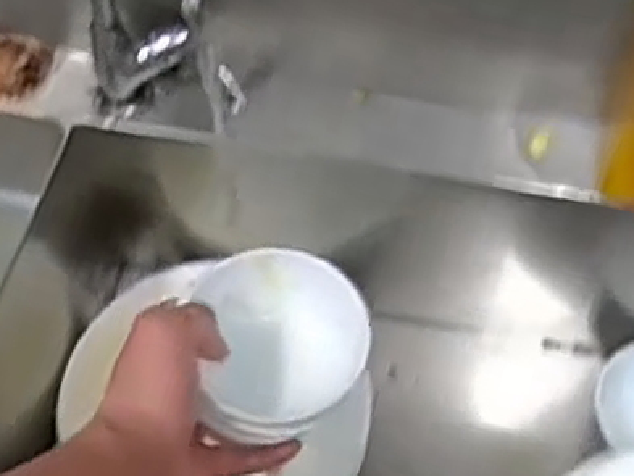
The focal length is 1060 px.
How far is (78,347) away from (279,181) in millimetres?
238

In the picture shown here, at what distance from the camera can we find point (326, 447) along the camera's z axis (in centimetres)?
78.5

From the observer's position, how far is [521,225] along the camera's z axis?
0.894 m

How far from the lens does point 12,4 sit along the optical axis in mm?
796

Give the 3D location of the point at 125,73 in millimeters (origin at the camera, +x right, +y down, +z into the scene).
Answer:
(-136, -116, 736)

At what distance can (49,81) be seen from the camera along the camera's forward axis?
0.774 meters

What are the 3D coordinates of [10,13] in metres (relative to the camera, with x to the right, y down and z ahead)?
(-0.238, -0.174, 0.803)

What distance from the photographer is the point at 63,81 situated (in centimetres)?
77.2

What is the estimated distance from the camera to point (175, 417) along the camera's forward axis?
1.837 feet

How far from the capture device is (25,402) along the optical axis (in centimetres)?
79.1

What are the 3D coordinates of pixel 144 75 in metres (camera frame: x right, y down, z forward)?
(-0.123, -0.116, 0.743)

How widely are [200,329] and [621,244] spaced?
1.297 feet

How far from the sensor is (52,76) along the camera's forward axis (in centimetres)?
77.3

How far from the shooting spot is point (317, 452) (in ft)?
2.570
